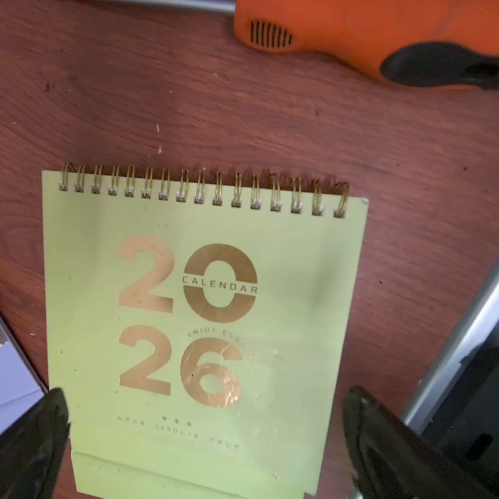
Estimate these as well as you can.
(1) How far above or below the gripper's pointing line is the green calendar @ <203, 302> in the wrist camera image in cm? Positive means down.
Solution: -0.4
(2) In the approach direction, what's the distance between the fingertips and the green calendar @ <203, 302> in cm?
Solution: 4.8
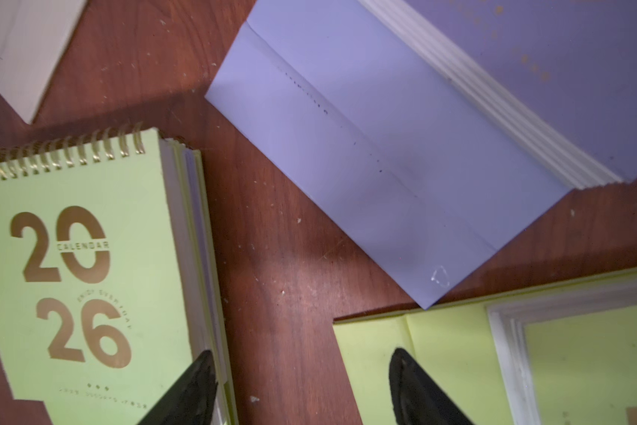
(3) How far above or below the gripper's pointing line is the lavender calendar @ <386, 148> in the wrist camera image in cm? Positive means down.
Solution: -6.4
(4) In the approach direction, what's the distance between the fingertips and the lavender calendar @ <386, 148> in cm?
Solution: 5.5
